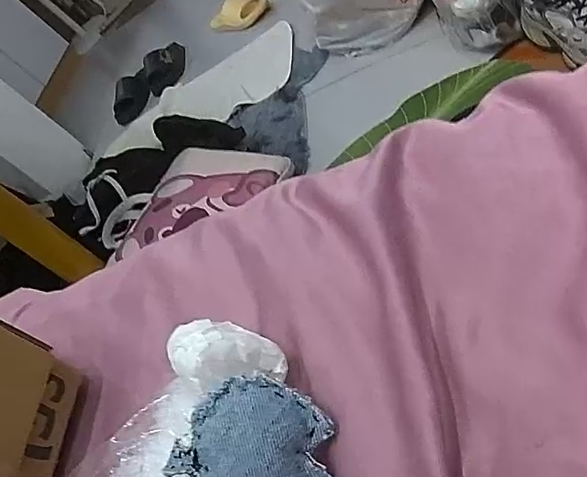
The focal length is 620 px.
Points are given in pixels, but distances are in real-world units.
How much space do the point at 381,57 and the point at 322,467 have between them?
1.118 m

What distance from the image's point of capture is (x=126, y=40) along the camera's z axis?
7.947ft

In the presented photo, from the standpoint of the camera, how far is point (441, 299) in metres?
0.222

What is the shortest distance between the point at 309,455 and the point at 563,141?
0.153m

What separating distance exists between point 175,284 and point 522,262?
18.7 centimetres

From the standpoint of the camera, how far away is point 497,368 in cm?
19.2

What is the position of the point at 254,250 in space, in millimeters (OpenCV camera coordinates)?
(-19, 6, 306)

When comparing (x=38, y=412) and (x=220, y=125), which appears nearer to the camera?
(x=38, y=412)

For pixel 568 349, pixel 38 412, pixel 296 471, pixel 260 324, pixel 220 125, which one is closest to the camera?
pixel 568 349

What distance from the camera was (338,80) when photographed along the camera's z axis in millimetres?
1261

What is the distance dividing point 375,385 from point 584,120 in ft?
0.426

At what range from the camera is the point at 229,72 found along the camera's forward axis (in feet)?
5.109

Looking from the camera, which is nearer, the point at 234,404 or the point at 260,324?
the point at 234,404

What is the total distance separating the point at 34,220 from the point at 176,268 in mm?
831

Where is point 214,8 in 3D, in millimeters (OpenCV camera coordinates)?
(-245, -776, 1985)

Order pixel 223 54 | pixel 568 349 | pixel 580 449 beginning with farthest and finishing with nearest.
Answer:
pixel 223 54
pixel 568 349
pixel 580 449

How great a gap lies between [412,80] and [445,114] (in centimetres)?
15.0

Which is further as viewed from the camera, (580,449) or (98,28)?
(98,28)

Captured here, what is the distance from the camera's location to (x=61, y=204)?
1480 millimetres

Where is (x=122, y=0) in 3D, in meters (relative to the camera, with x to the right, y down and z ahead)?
(-0.795, -1.193, 2.830)

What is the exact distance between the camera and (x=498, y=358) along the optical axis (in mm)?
193

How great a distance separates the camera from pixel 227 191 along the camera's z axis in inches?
42.62

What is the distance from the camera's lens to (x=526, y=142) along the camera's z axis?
9.45 inches
